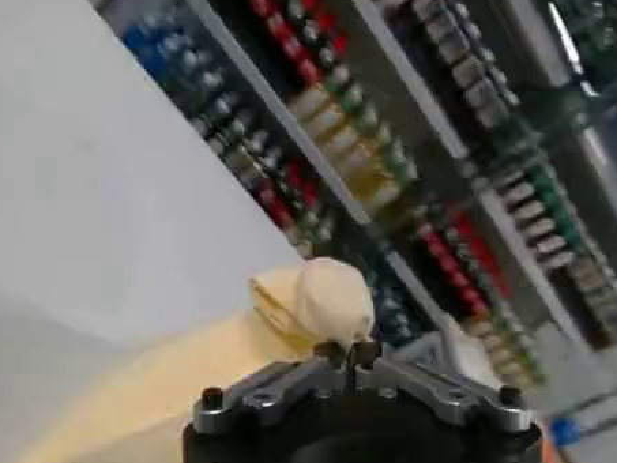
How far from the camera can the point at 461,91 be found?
132.2 centimetres

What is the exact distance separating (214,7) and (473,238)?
1066 millimetres

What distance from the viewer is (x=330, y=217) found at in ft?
5.24

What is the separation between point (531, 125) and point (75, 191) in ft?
4.03

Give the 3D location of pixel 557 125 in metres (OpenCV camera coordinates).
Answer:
(0.671, -0.284, 1.191)

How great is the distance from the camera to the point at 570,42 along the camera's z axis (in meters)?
1.27

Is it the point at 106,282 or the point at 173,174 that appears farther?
the point at 173,174

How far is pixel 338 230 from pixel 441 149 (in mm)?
452

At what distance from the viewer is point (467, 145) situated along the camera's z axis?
4.516 ft

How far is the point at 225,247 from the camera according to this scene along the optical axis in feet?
1.65

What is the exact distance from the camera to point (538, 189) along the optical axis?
1416 millimetres

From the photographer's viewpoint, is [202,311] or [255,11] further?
[255,11]

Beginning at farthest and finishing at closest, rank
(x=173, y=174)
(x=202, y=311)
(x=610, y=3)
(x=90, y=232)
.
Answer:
(x=610, y=3) → (x=173, y=174) → (x=202, y=311) → (x=90, y=232)

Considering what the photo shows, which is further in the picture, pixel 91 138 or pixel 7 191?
pixel 91 138

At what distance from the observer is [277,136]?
5.087ft

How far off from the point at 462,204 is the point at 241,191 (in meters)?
0.87

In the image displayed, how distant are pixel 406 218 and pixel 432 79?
41.4 cm

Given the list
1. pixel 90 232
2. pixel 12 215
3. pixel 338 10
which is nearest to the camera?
pixel 12 215

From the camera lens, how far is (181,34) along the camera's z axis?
1.38 m

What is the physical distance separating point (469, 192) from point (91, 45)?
1056 millimetres

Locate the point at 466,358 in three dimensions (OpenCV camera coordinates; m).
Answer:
(0.446, 0.360, 1.248)

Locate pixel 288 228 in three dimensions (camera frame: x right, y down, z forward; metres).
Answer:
(-0.066, -0.010, 1.475)

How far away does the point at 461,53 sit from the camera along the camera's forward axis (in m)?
1.27
